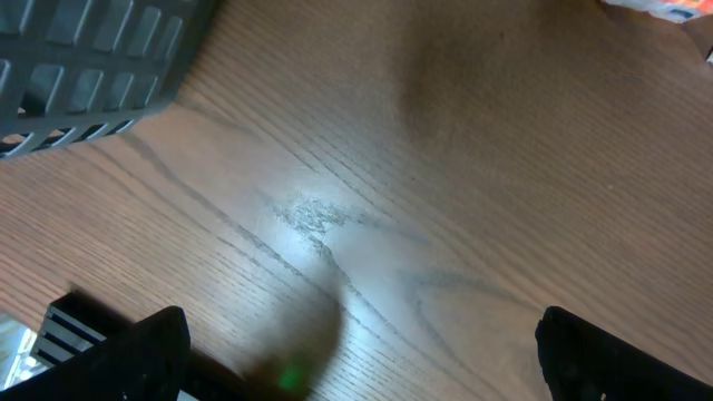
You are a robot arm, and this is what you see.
What translation, sideways and vertical only, points the jaws at the grey basket near (97, 55)?
Go 115 mm to the left and 61 mm up.
The grey basket near (97, 55): still ahead of the fingertips after they advance 60 mm in the direction they face?
yes
